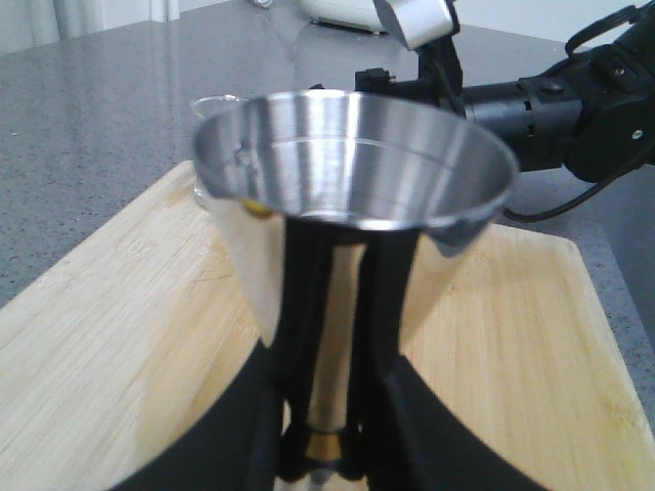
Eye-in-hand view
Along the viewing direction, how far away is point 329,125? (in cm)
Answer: about 11.6 centimetres
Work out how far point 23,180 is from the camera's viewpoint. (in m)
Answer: about 0.347 metres
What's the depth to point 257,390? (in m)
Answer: about 0.079 metres
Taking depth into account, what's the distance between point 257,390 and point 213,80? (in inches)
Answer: about 22.3 inches
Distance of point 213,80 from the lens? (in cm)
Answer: about 59.4 centimetres
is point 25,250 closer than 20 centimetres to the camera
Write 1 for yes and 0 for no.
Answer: 0
